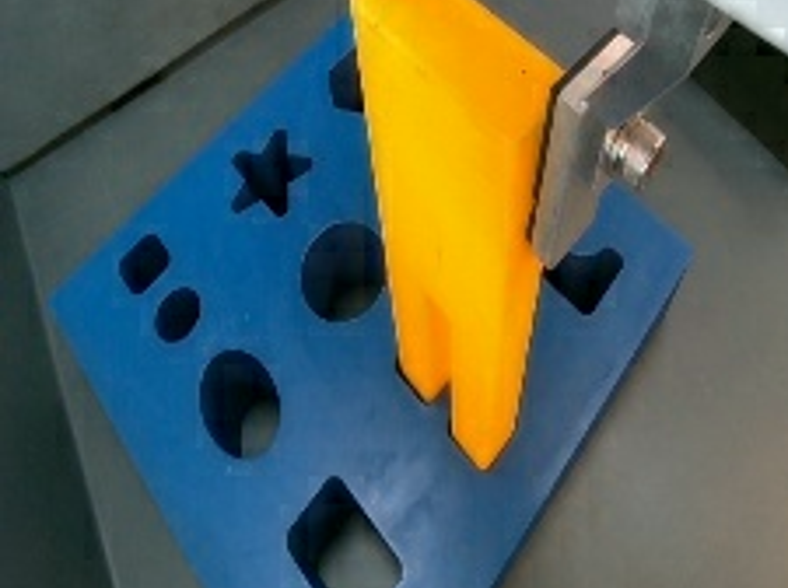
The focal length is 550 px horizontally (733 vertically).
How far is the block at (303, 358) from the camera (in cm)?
25.9
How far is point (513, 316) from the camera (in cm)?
15.6
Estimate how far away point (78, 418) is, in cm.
30.0
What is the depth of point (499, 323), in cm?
15.2
